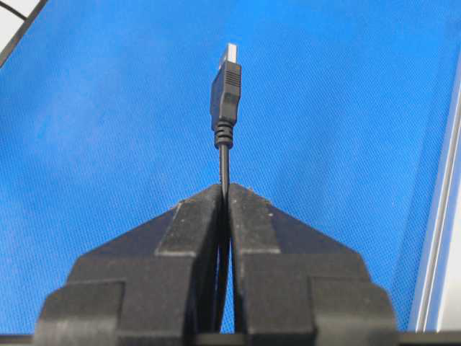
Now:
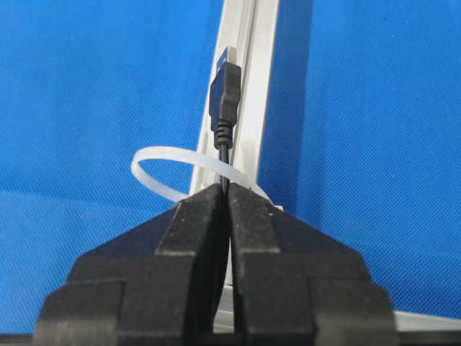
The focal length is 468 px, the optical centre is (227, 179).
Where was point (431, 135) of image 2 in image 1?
out of view
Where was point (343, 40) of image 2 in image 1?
out of view
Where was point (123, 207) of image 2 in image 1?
out of view
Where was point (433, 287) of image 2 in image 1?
out of view
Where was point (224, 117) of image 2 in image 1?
moved
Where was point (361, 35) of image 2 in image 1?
out of view
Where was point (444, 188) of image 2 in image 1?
out of view
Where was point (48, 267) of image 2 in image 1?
out of view
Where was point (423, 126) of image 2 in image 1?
out of view
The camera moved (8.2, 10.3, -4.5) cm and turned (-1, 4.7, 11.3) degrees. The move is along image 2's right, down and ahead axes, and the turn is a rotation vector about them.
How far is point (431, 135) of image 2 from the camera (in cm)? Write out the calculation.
In image 1: out of view, so can't triangulate
Estimated depth ≈ 25.9 cm
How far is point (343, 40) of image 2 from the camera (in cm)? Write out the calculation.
In image 1: out of view, so can't triangulate
Estimated depth ≈ 28.3 cm
